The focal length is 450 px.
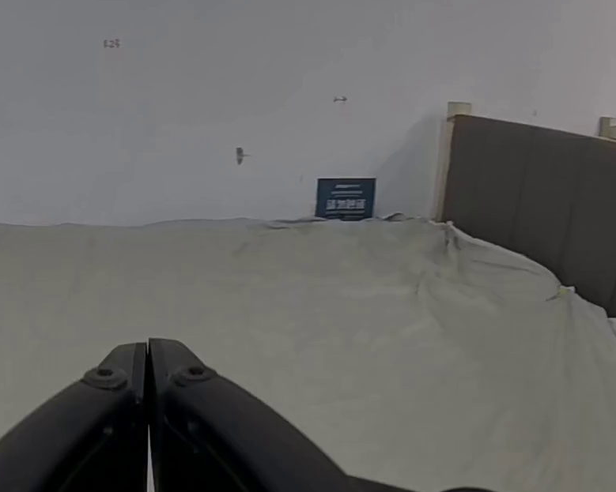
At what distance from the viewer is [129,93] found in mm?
1007

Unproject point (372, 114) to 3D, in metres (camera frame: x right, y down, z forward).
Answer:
(0.189, -0.352, 1.229)

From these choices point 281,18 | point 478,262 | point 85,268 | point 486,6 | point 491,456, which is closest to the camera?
point 491,456

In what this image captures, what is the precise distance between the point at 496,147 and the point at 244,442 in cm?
109.8

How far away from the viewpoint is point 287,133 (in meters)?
1.173

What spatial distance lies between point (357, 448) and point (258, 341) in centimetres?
23.3

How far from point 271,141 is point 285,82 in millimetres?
161

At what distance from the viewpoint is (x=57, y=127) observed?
3.204ft

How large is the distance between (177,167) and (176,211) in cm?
11.8

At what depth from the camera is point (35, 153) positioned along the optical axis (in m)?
0.981

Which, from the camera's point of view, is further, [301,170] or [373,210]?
[373,210]

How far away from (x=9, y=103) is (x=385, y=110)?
1029 millimetres

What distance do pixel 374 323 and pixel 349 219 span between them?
61.5 centimetres

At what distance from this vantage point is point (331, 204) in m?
1.282

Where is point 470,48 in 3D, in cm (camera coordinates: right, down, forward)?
(52.8, -55.6, 126.0)

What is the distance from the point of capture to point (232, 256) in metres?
0.942

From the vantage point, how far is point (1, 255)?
2.531ft

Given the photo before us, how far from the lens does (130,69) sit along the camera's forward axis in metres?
0.988

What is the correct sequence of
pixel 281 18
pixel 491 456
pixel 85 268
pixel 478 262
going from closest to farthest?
pixel 491 456
pixel 85 268
pixel 478 262
pixel 281 18

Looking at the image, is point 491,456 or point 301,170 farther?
point 301,170

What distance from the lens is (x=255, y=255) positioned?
0.957m

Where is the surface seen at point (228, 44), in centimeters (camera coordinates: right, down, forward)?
(-18.2, -50.5, 104.4)

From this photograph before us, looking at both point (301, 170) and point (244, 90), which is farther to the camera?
point (301, 170)
